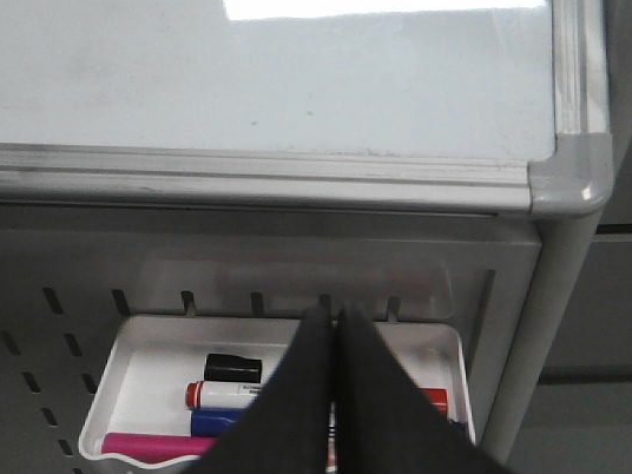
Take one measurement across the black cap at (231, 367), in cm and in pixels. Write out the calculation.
Actual size ≈ 3.3 cm
Endpoints: (204, 367), (261, 369)
Size in the image = √((261 - 204)² + (369 - 367)²) = 57 px
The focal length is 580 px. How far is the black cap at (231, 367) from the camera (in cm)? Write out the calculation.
Distance from the camera = focal length · actual size / size in the image = 580 · 3.3 / 57 = 33.6 cm
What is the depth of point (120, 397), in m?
0.34
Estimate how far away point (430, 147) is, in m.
0.23
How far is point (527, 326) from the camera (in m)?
0.33
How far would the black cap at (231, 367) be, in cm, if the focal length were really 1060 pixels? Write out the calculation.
Distance from the camera = focal length · actual size / size in the image = 1060 · 3.3 / 57 = 61.4 cm
